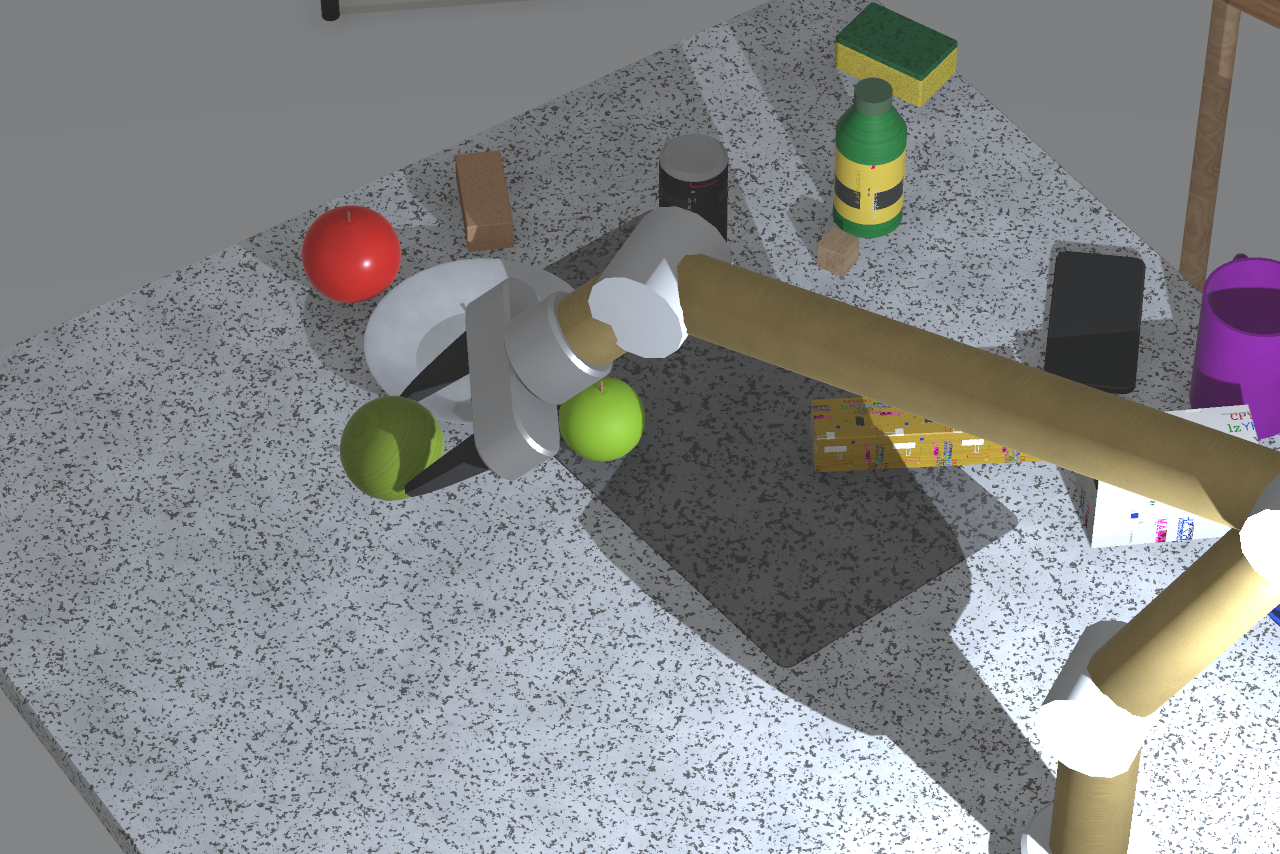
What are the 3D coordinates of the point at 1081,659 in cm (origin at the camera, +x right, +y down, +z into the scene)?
(28.9, 15.2, 271.7)

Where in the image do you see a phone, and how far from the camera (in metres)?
(1096, 320), 3.232 metres

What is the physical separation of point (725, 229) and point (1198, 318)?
1.236ft

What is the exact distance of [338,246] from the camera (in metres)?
3.210

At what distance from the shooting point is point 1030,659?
300.6 centimetres

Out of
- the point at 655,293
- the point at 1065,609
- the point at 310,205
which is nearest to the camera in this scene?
the point at 655,293

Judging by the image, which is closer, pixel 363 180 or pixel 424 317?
pixel 424 317

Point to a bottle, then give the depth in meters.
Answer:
(869,163), 3.250 meters

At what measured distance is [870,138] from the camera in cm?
323.9

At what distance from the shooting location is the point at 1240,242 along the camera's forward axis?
4.354 metres

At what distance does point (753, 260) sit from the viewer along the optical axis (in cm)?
329.2

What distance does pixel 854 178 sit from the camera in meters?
3.266

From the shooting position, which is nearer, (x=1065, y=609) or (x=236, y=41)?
(x=1065, y=609)

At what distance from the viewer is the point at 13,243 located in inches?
171.67

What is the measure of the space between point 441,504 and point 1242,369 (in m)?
0.607

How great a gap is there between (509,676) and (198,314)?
44.8 cm

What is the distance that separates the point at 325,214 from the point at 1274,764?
856mm

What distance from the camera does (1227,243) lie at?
4.353 m

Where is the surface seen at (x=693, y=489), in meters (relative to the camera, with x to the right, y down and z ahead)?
(0.040, 0.047, 3.120)
